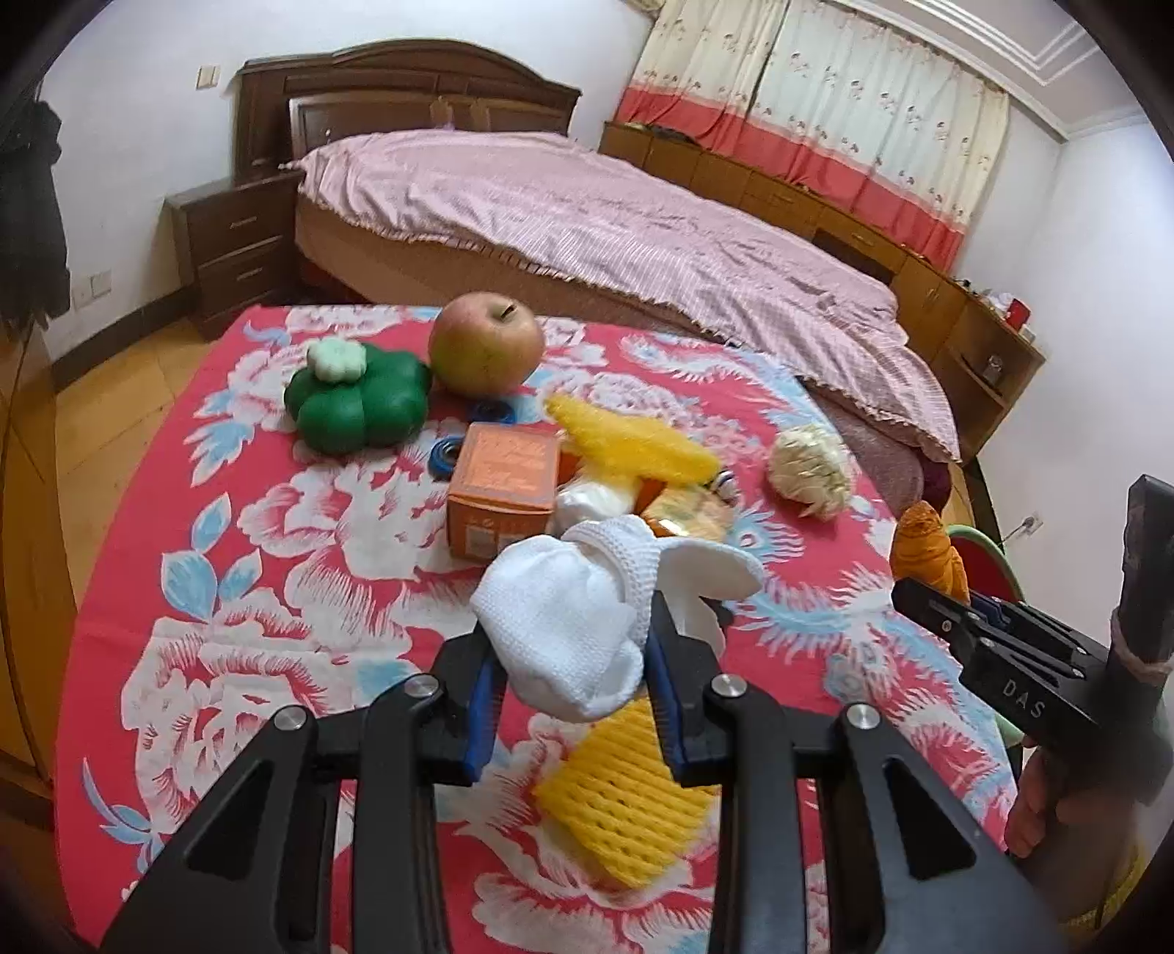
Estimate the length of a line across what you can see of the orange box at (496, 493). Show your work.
Actual size ≈ 4.4 cm
Endpoints: (450, 486), (554, 502)
Size in pixels = √((554 − 450)² + (502 − 486)²) = 105 px
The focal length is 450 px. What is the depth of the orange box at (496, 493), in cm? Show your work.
Distance = focal length × actual size / size in pixels = 450 × 4.4 / 105 = 18.9 cm
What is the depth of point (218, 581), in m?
0.162
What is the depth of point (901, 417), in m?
0.622
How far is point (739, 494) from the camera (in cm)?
29.1
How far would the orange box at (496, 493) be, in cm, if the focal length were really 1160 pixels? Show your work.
Distance = focal length × actual size / size in pixels = 1160 × 4.4 / 105 = 48.6 cm
